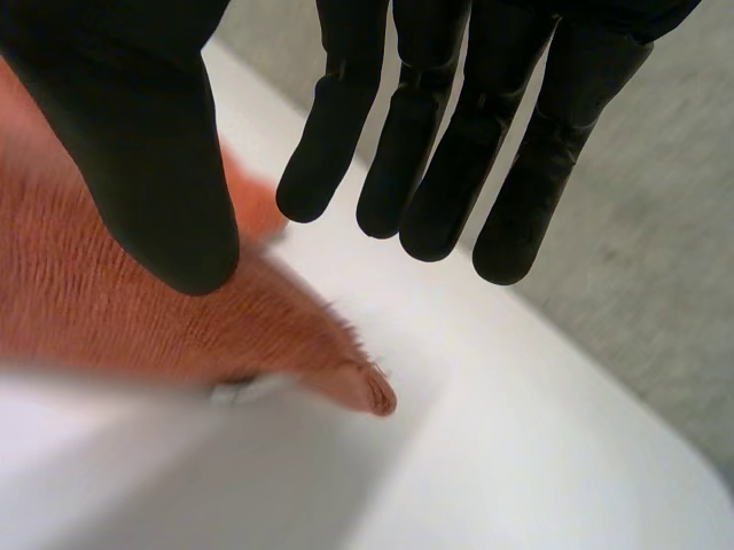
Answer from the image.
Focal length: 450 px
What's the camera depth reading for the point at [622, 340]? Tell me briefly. I'd say 51.7cm.
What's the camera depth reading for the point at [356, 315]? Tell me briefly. I'd say 31.2cm.
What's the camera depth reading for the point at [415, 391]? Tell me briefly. I'd say 28.7cm.
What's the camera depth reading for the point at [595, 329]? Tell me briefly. I'd say 52.8cm.
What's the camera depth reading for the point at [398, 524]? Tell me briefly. I'd say 20.8cm.
